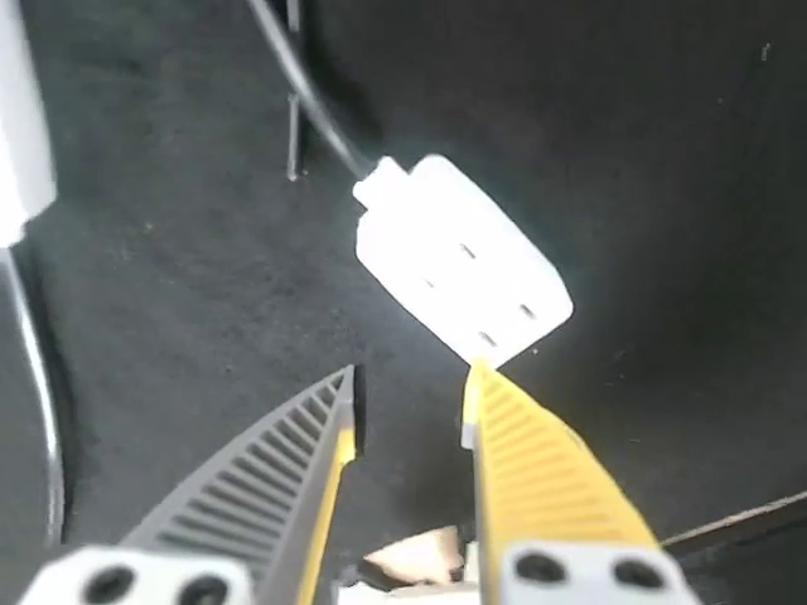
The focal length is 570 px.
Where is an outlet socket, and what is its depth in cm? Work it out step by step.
Position in the image: (459, 265)
Endpoints: (372, 172), (531, 344)
Size in pixels = √((531 − 372)² + (344 − 172)²) = 234 px
True size ≈ 5.9 cm
Depth = focal length × true size / size in pixels = 570 × 5.9 / 234 = 14.4 cm
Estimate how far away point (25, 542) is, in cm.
20.9
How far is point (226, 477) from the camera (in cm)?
9.3
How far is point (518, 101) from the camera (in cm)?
13.2
